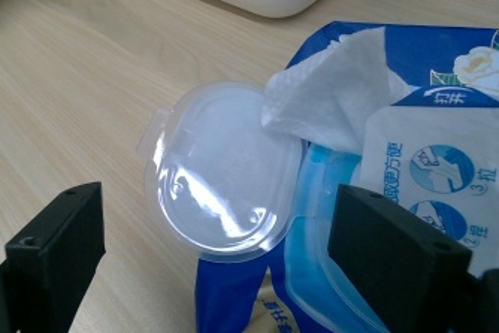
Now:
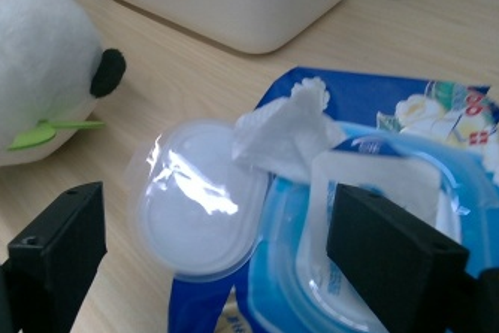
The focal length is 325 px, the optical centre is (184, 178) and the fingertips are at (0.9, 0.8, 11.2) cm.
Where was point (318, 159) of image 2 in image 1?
[375, 117]
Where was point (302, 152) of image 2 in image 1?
[347, 113]
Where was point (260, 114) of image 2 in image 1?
[298, 70]
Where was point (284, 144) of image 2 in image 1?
[325, 105]
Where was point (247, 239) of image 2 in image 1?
[281, 215]
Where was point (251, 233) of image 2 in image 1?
[286, 208]
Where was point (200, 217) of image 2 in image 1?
[227, 191]
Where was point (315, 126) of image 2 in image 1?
[369, 79]
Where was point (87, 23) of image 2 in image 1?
out of view
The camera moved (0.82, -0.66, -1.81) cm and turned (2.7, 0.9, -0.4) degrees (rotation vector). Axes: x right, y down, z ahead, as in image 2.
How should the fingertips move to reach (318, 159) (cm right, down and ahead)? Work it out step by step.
Same point in image 1: (375, 117)
Lens distortion: small
With the camera's turn undone = (375, 117) rotated by (-2.7, -0.9, 0.4) degrees = (367, 134)
Disparity in x = 367 - 318 = 49 px
Pixels from centre = 367 - 184 = 183 px
Depth = (focal length * move right - pixels from centre * move ahead) / disparity = (325 * 0.82 - 183 * (-1.81)) / 49 = (266.5 - (-331.23)) / 49 = 597.73 / 49 = 12.2 cm
Right of the camera = (x - centre x) * depth / focal length = (318 - 184) * 12.2 / 325 = 5.0 cm
Down from the camera = (y - centre y) * depth / focal length = (159 - 178) * 12.2 / 325 = -0.7 cm
From the fingertips = (right, down, depth) - fingertips = (5.0, -0.7, 12.2) - (0.9, 0.8, 11.2) = (4.1, -1.5, 1.0) cm
Between the fingers? maybe
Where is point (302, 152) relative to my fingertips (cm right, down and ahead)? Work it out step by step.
Same point in image 1: (347, 113)
Lens distortion: small
With the camera's turn undone = (347, 113) rotated by (-2.7, -0.9, 0.4) degrees = (340, 130)
Disparity in x = 340 - 302 = 38 px
Pixels from centre = 340 - 184 = 156 px
Depth = (focal length * move right - pixels from centre * move ahead) / disparity = (325 * 0.82 - 156 * (-1.81)) / 38 = (266.5 - (-282.36)) / 38 = 548.86 / 38 = 14.4 cm
Right of the camera = (x - centre x) * depth / focal length = (302 - 184) * 14.4 / 325 = 5.2 cm
Down from the camera = (y - centre y) * depth / focal length = (152 - 178) * 14.4 / 325 = -1.2 cm
From the fingertips = (right, down, depth) - fingertips = (5.2, -1.2, 14.4) - (0.9, 0.8, 11.2) = (4.3, -2.0, 3.2) cm
Between the fingers? no
